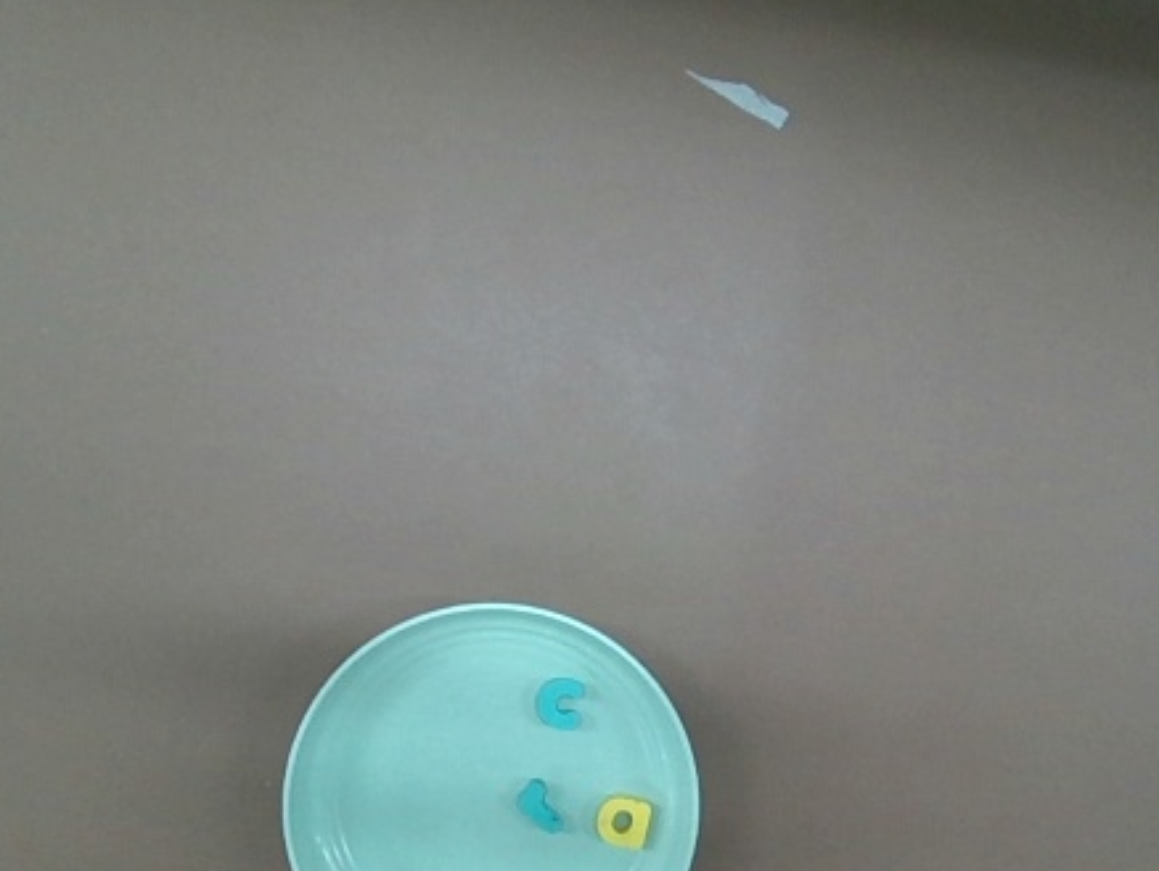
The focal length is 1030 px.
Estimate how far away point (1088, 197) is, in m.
0.512
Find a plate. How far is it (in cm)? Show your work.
Position in the image: (435, 763)
Opposite edges: (284, 807), (697, 807)
Span in the image = 697 - 284 = 413 px
Physical span ≈ 19.7 cm
Distance from the camera = focal length · physical span / span in the image = 1030 · 19.7 / 413 = 49.1 cm
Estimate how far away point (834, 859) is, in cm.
52.0
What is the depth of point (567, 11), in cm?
50.0
